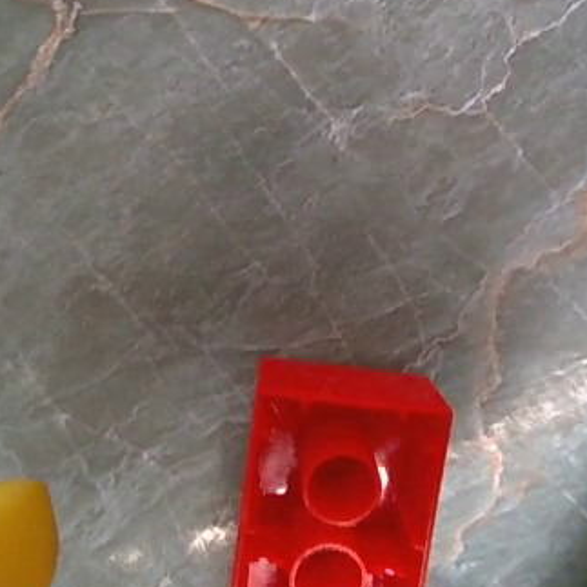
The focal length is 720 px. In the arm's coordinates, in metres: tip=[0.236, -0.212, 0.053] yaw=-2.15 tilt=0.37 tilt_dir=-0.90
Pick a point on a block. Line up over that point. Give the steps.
Block: pixel (348, 440)
Where the gripper would land: (326, 450)
Offset right in the picture ≈ 0.004 m
Offset up in the picture ≈ 0.001 m
Picture right, in the arm's axes = (cos(yaw), sin(yaw)) = (cos(-2.15), sin(-2.15)) = (-0.547, -0.837)
Picture up, in the arm's axes = (-sin(yaw), cos(yaw)) = (0.837, -0.547)
Move = offset right * picture right + offset up * picture up = 0.004 * (-0.547, -0.837) + 0.001 * (0.837, -0.547) = (-0.001, -0.004) m
Goal = tip + move = (0.236, -0.212) + (-0.001, -0.004) = (0.235, -0.216) m
Length of the move = sqrt((-0.001)^2 + (-0.004)^2) = 0.004 m
Lined up to begin with (within 0.02 m)? 0.004 < 0.02, so yes
